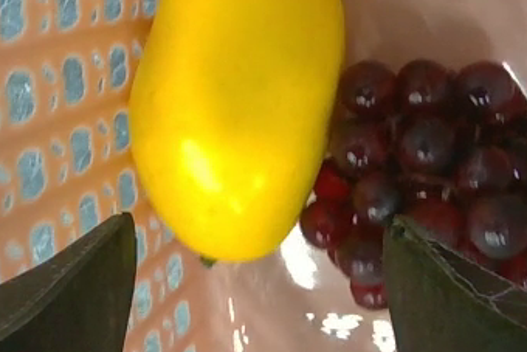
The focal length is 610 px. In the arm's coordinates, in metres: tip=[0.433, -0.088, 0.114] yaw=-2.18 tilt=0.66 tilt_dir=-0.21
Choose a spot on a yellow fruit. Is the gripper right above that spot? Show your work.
Yellow fruit: at (236, 81)
Spot straight below the gripper: (297, 172)
Error right in the image ≈ -0.016 m
Error up in the image ≈ 0.029 m
Image right, in the arm's axes = (cos(yaw), sin(yaw)) = (cos(-2.18), sin(-2.18)) = (-0.572, -0.820)
Image up, in the arm's axes = (-sin(yaw), cos(yaw)) = (0.820, -0.572)
Move = error right * image right + error up * image up = -0.016 * (-0.572, -0.820) + 0.029 * (0.820, -0.572) = (0.033, -0.003) m
Goal = tip + move = (0.433, -0.088) + (0.033, -0.003) = (0.466, -0.091) m
Length of the move = sqrt(0.033^2 + (-0.003)^2) = 0.033 m
Lined up (within 0.02 m)? 0.033 >= 0.02, so no
